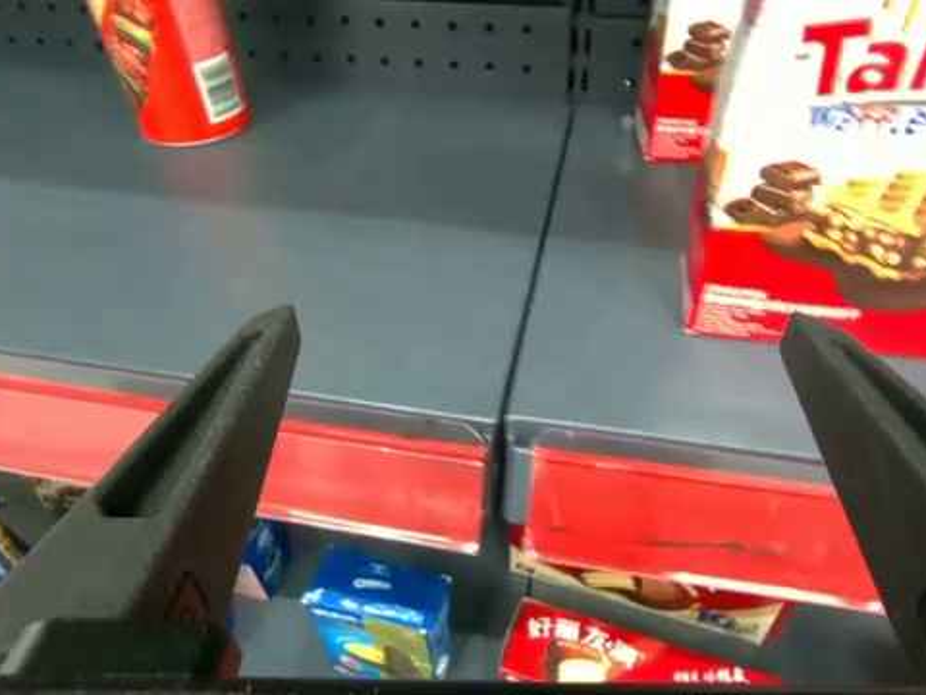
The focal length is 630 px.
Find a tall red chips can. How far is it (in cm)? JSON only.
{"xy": [166, 35], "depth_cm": 33.5}
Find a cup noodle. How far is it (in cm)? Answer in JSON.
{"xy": [917, 109], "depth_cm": 18.1}
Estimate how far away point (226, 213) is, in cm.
31.8
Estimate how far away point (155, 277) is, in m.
0.278
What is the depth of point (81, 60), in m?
0.476
